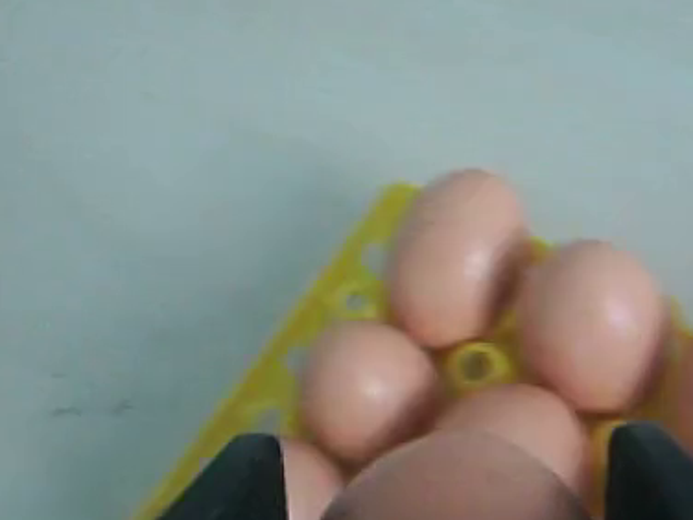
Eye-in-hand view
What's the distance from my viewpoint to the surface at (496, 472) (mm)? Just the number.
110
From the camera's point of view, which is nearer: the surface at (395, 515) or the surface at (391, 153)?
surface at (395, 515)
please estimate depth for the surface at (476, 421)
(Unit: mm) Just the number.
226
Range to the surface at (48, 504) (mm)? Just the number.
353
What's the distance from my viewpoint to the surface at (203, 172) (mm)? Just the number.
412
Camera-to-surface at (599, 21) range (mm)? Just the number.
372
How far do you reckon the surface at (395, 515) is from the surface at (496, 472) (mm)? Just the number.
14
